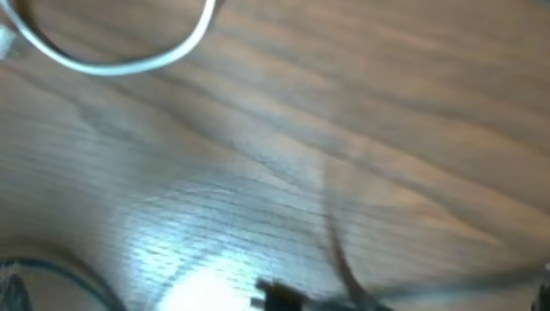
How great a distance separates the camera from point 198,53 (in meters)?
0.237

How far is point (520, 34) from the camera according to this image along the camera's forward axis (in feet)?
0.751

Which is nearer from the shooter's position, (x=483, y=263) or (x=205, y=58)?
(x=205, y=58)

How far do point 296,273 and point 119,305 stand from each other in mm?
94

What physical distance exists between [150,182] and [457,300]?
16.5 centimetres

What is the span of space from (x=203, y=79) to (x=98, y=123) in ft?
0.181

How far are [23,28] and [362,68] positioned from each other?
0.156 metres

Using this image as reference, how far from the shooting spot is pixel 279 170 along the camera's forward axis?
251mm

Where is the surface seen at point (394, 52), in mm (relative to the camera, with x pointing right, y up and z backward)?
(54, 46, -233)

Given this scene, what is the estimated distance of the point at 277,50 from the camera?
0.235 m

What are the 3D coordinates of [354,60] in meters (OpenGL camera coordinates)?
(0.036, 0.043, -0.235)

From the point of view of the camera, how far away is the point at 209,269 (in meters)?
0.267

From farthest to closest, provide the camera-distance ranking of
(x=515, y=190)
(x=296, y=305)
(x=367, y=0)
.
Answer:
(x=296, y=305)
(x=515, y=190)
(x=367, y=0)

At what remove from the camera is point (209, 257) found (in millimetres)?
265

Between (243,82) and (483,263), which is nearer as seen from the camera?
(243,82)

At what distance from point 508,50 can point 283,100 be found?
0.338 feet

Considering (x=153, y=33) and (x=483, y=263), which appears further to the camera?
(x=483, y=263)

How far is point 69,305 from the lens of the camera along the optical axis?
0.276 meters

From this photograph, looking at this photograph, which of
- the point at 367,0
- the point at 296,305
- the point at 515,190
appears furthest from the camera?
the point at 296,305

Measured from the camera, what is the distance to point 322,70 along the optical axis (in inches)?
9.32

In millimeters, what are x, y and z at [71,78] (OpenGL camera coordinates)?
(-95, 36, -242)

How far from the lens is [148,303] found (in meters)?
0.274
